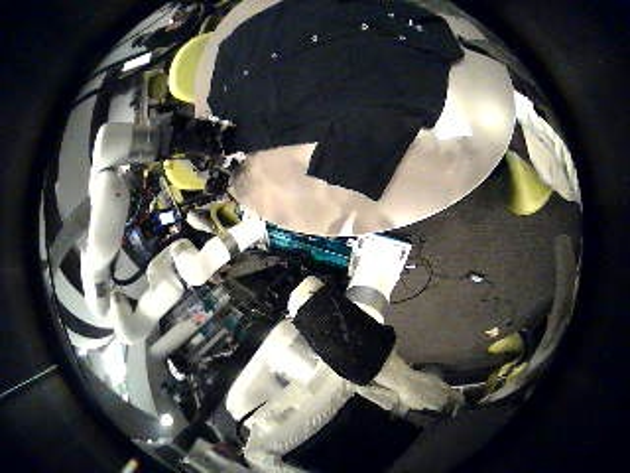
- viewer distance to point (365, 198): 255 mm.
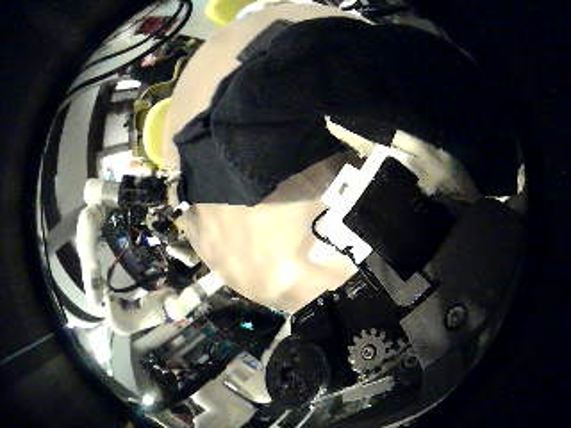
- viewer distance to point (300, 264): 247 mm.
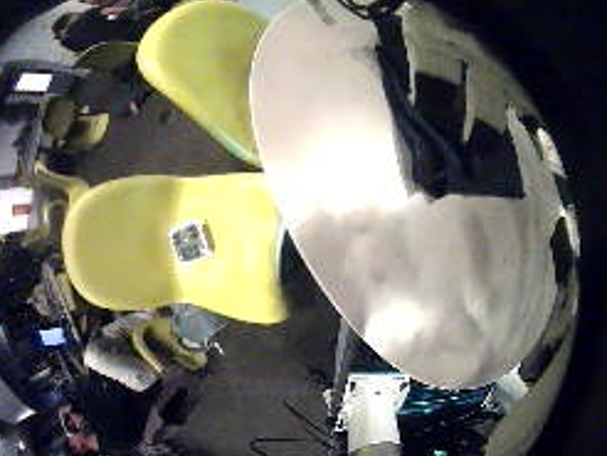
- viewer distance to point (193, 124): 1105 mm.
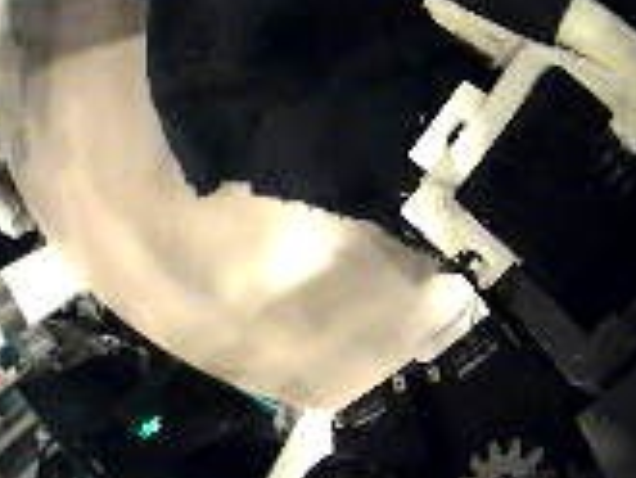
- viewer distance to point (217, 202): 142 mm.
